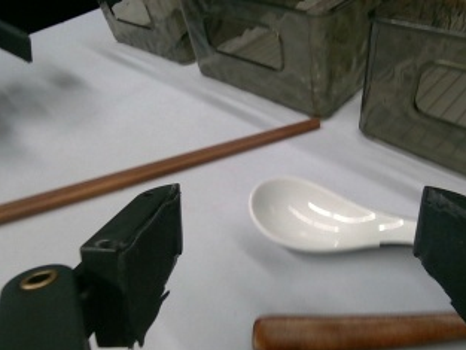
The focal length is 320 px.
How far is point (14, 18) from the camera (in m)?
0.493
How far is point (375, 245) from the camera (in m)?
0.154
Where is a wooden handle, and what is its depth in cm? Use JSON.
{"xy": [286, 335], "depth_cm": 13.3}
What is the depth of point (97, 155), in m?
0.249
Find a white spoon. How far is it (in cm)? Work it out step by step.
Pixel: (302, 215)
Endpoints: (250, 196), (380, 245)
Size in pixels = sqrt((380 - 250)^2 + (245 - 196)^2) = 139 px
Physical size ≈ 6.7 cm
Distance from the camera = focal length * physical size / size in pixels = 320 * 6.7 / 139 = 15.4 cm
